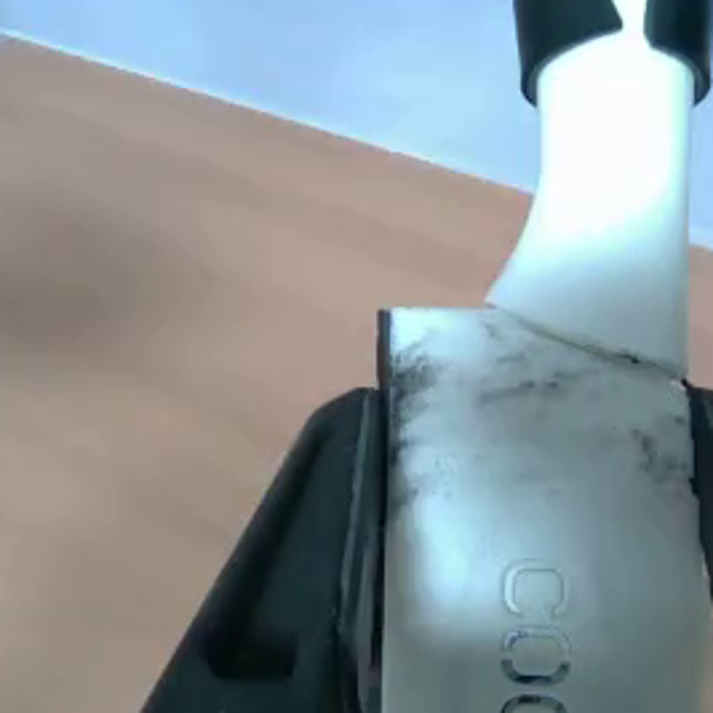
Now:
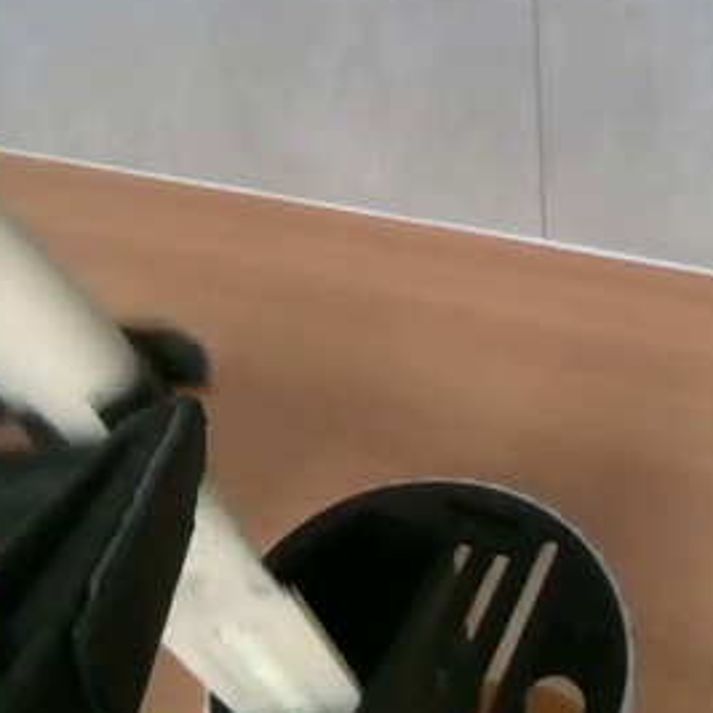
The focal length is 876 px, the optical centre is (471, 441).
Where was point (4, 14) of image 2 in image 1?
out of view
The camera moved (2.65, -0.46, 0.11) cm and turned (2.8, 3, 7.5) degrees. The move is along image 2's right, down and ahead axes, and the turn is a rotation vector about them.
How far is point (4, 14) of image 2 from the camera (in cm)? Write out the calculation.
Same point in image 1: out of view, so can't triangulate
Estimated depth ≈ 75.1 cm
